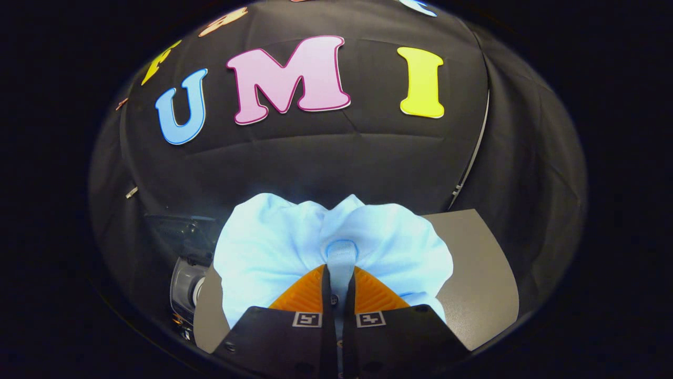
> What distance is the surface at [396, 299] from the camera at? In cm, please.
Roughly 8.5 cm.
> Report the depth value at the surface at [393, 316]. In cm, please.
Roughly 6.3 cm.
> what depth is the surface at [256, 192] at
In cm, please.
Roughly 56.9 cm.
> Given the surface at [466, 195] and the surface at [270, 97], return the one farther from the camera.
The surface at [466, 195].
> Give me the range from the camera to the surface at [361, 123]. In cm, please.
Roughly 44.6 cm.
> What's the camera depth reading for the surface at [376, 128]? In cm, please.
Roughly 45.5 cm.
